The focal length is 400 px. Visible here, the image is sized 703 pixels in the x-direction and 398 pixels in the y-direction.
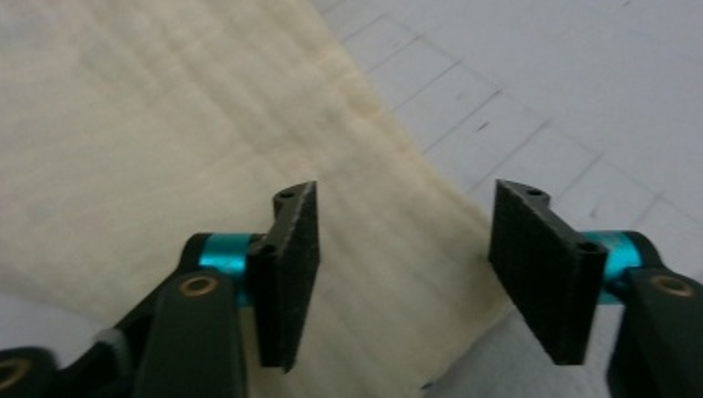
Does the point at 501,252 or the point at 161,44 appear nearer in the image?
the point at 501,252

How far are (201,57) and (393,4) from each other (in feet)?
0.270

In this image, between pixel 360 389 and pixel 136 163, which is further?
pixel 136 163

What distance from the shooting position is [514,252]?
3.19 inches

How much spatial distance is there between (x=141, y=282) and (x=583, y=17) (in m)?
0.178

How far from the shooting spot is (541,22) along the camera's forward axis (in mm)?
153

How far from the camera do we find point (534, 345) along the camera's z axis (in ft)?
0.319

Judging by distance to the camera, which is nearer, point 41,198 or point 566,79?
point 41,198

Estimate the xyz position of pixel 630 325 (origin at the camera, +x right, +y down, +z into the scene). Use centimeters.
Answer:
(4.4, 2.0, 6.1)

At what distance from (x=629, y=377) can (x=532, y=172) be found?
0.071 metres

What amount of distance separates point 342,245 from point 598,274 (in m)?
0.061

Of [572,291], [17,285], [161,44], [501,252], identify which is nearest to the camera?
[572,291]

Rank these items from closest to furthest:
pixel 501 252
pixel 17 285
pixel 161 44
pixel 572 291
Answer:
pixel 572 291
pixel 501 252
pixel 17 285
pixel 161 44

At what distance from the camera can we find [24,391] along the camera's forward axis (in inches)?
1.95

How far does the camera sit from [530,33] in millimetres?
150

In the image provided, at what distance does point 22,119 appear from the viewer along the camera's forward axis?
0.126 metres

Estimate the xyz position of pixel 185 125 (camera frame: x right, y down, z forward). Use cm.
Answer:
(-5.0, -2.2, 12.1)

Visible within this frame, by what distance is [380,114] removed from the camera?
120 millimetres

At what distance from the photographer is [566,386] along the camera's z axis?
0.092 metres

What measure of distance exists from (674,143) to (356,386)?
12.2 cm

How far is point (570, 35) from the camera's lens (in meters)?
0.148

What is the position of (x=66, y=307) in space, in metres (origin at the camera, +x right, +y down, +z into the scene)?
(-0.070, 0.027, 0.100)
